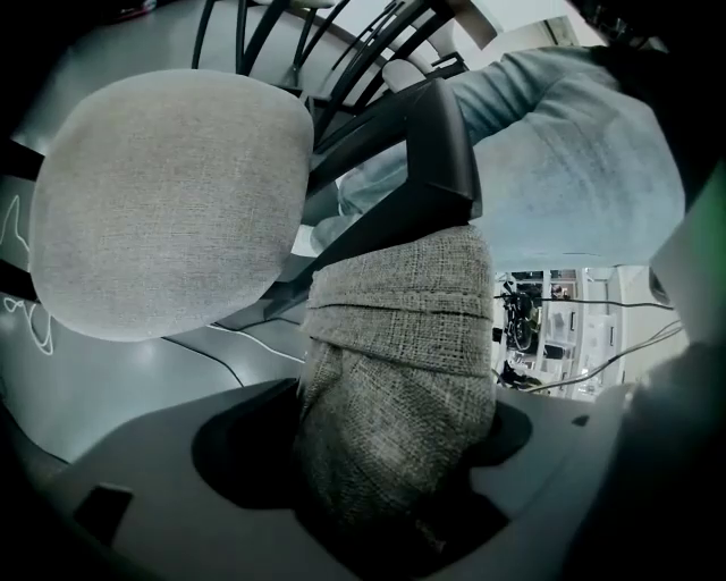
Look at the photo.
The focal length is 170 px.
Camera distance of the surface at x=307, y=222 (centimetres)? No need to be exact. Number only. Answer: 60
